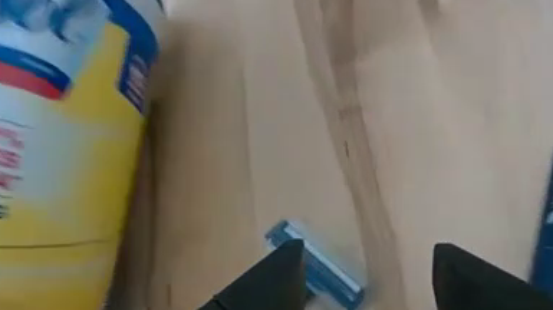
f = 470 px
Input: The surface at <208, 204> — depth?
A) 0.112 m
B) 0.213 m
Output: B
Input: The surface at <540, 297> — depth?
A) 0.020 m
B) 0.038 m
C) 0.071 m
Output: C
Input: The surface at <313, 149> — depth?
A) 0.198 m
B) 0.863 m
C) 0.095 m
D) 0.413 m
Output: A
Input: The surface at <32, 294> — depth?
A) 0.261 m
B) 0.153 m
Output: B
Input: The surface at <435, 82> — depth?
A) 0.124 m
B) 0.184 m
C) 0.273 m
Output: B
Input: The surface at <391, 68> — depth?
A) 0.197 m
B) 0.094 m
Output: A
